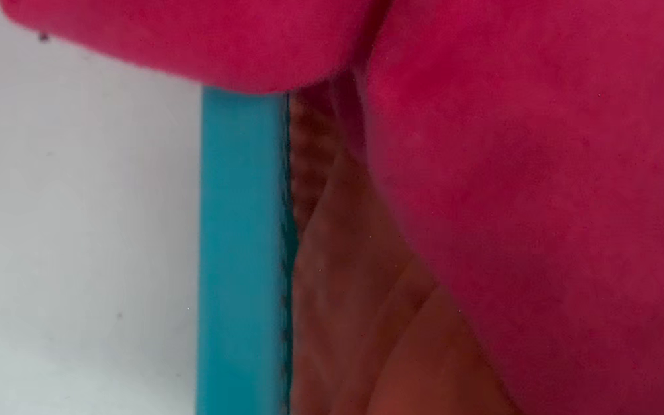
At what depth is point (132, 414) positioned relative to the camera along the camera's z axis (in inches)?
5.97

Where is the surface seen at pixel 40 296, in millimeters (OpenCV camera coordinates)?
(-113, 32, 152)

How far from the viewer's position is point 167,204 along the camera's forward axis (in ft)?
0.569

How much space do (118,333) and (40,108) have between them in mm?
94

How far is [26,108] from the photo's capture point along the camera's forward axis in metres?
0.167

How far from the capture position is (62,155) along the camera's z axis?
0.167m

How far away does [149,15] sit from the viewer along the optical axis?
0.200 ft

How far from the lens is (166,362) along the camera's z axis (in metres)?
0.159

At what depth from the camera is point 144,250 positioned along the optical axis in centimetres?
16.7

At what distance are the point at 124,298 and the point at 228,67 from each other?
128mm

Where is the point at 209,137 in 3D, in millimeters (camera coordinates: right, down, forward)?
(-17, -9, 62)

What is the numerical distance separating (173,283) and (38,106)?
90 mm

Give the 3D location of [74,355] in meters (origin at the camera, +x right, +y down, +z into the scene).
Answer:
(-0.099, 0.053, 0.151)

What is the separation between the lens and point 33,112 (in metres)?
0.167

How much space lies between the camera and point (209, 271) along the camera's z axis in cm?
6.1
